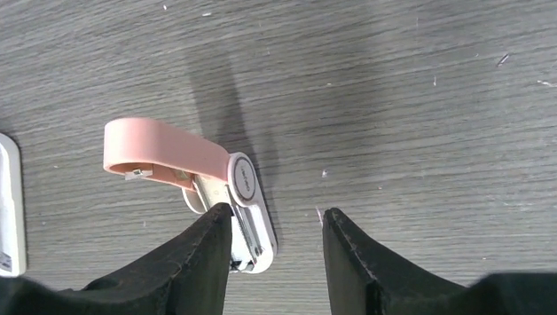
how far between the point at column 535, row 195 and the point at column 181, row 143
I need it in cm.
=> It's about 14.3 cm.
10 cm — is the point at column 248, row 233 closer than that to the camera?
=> no
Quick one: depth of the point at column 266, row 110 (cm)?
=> It's roughly 18.1 cm from the lens.
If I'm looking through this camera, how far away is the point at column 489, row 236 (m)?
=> The camera is 0.166 m from the point at column 489, row 236.
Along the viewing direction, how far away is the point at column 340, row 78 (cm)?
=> The point at column 340, row 78 sits about 16.6 cm away.
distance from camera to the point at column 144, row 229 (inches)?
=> It's 8.9 in away.
